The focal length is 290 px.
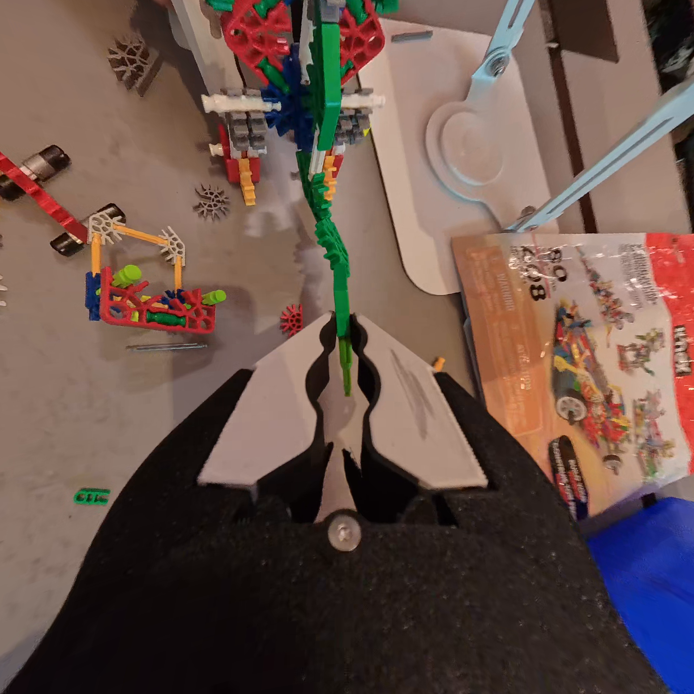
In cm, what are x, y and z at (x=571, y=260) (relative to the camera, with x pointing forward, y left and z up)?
(26.7, -20.6, 7.9)

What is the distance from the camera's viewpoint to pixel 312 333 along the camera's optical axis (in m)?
0.114

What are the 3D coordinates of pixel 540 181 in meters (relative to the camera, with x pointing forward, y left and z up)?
(0.269, -0.179, 0.153)

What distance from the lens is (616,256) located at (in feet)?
0.956

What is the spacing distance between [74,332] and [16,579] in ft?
0.404

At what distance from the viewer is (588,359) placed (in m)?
0.262

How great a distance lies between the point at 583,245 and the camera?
0.276 meters

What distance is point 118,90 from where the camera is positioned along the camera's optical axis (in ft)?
0.575

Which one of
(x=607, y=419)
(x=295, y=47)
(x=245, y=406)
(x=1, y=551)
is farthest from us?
(x=607, y=419)

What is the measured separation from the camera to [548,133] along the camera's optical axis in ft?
0.933

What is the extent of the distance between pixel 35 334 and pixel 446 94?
0.336m

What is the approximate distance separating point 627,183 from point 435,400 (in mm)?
407

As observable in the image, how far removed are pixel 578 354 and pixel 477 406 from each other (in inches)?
9.55

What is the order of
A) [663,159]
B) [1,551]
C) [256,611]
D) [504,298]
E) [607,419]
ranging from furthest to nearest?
[663,159] → [607,419] → [504,298] → [1,551] → [256,611]

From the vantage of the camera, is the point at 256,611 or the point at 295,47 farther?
the point at 295,47

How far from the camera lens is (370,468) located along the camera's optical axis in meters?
0.075

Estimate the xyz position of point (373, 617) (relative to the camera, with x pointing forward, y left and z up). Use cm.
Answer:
(4.2, -0.4, -3.9)

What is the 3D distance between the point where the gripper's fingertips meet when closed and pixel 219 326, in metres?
0.084

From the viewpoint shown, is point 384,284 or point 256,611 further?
point 384,284

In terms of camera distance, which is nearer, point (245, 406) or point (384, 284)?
point (245, 406)

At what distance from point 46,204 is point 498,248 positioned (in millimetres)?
287

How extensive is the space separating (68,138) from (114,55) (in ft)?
0.188

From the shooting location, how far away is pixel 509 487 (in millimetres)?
63

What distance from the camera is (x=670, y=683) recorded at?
136 millimetres

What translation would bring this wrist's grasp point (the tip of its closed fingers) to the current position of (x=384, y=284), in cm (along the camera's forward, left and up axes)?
(6.4, -2.7, 3.2)

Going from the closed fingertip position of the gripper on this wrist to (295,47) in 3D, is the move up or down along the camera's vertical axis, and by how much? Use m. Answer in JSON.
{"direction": "up", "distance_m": 0.109}

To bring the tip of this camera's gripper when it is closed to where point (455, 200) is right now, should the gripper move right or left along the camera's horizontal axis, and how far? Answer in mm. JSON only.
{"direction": "right", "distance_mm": 88}
